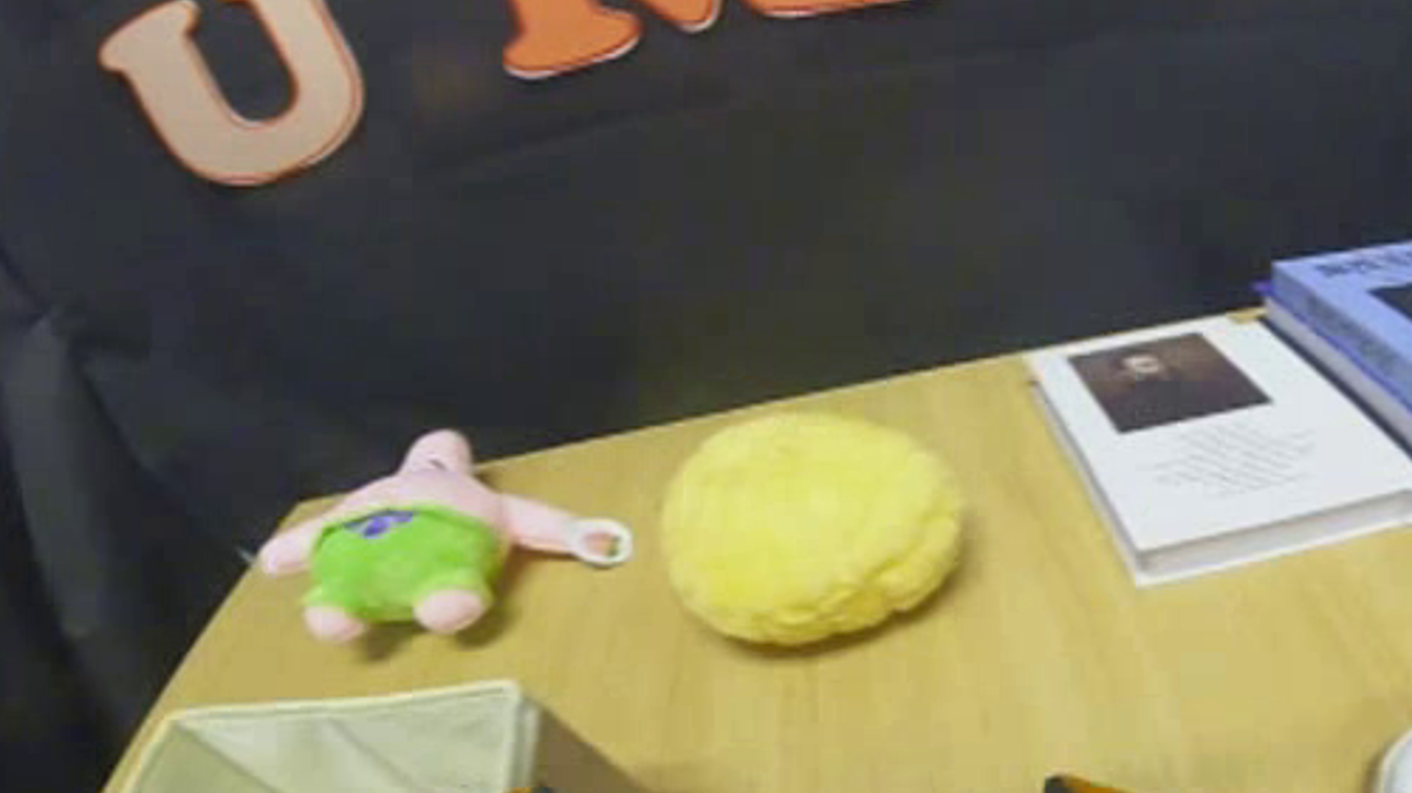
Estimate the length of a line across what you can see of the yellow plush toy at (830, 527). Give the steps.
Real size ~ 14.8 cm
Edge pixels: (662, 527), (961, 527)
Apparent size = 961 - 662 = 299 px
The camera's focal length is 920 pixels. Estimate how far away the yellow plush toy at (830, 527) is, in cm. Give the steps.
Depth = focal length * real size / apparent size = 920 * 14.8 / 299 = 45.5 cm
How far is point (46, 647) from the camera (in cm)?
76.4
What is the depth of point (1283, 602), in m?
0.42
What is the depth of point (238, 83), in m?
0.68
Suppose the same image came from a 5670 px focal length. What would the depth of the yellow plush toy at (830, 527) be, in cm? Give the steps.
Depth = focal length * real size / apparent size = 5670 * 14.8 / 299 = 280.7 cm
